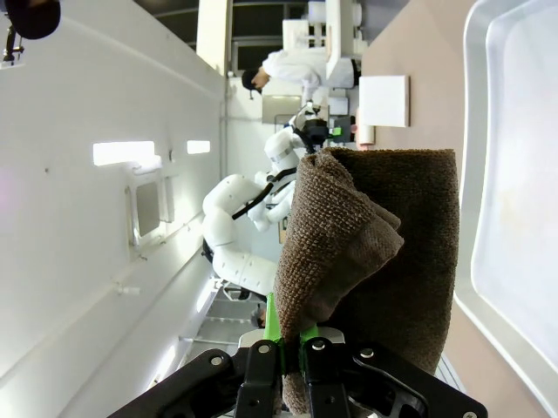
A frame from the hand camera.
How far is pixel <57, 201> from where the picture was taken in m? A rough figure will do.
1.7 meters
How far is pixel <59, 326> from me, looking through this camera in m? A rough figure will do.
1.6 meters
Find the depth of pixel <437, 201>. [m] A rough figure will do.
0.1 meters
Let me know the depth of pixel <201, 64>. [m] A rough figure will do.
4.5 meters
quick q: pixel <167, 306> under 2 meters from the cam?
No
